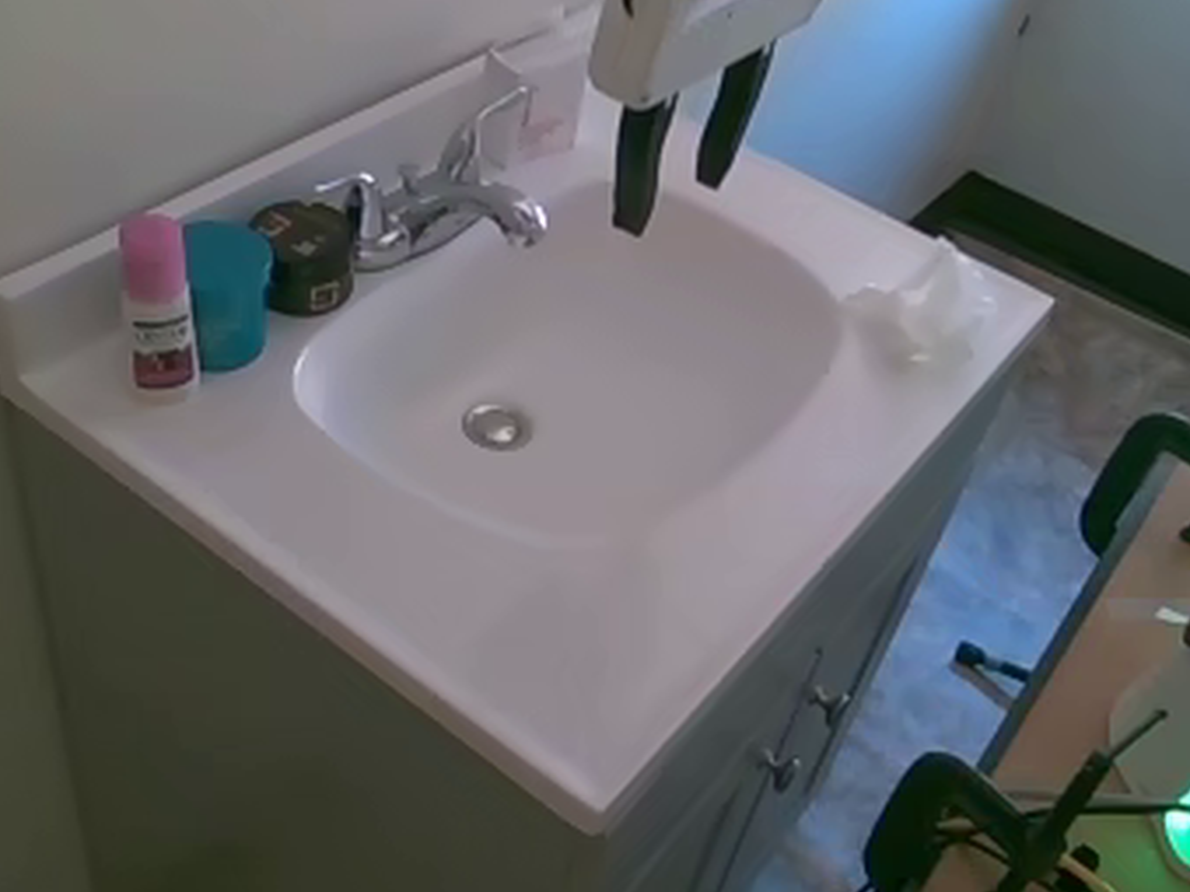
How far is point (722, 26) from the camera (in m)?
0.72
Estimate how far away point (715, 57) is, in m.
0.73
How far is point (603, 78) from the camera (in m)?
0.69
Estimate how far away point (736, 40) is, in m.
0.74
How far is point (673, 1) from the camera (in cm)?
66.2
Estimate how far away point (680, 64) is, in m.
0.70
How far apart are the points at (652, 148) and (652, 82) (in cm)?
6.1
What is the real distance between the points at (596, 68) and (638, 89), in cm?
2.5
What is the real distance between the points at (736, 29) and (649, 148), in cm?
7.8
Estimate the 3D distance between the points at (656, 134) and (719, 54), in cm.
5.4
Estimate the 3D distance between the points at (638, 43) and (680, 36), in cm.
2.9
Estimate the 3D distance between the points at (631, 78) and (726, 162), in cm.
17.0
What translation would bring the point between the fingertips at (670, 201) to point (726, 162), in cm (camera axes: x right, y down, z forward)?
3.5, -2.6, 1.3
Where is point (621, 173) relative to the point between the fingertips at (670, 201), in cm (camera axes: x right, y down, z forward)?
-3.2, -0.7, -5.3
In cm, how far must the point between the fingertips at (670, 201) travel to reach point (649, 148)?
8.1
